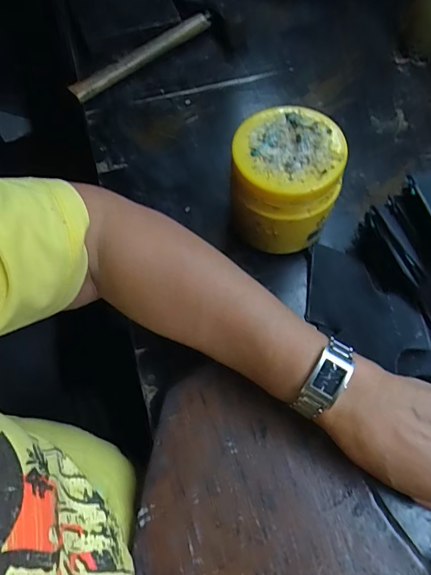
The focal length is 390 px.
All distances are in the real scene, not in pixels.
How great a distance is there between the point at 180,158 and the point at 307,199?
19.2cm

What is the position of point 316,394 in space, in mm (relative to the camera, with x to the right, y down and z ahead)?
(63, 67, 244)

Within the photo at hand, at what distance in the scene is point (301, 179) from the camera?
0.985ft

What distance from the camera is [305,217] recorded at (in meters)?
0.325

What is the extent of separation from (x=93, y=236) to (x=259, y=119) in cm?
17.5

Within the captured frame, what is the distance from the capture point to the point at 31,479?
0.681 feet

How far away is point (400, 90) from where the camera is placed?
0.467m

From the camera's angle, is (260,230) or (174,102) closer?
(260,230)

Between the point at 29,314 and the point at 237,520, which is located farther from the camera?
the point at 237,520

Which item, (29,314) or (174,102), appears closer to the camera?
(29,314)

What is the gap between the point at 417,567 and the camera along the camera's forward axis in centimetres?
26.1

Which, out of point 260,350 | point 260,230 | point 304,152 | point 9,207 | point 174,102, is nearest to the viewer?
point 9,207

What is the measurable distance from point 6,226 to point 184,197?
0.228m

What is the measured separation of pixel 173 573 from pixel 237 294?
0.630ft

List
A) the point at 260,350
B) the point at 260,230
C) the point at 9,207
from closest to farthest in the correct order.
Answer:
the point at 9,207
the point at 260,350
the point at 260,230

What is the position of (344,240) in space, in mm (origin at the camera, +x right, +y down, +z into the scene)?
(129, -47, 393)

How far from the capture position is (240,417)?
30.4 centimetres

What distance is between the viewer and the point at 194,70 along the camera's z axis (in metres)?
0.491

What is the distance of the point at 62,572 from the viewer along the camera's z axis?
207mm

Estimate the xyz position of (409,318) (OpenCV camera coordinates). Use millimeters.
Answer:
(158, 25, 320)

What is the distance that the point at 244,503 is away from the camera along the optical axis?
0.917 feet

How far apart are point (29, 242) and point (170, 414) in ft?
0.544

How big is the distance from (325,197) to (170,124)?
232mm
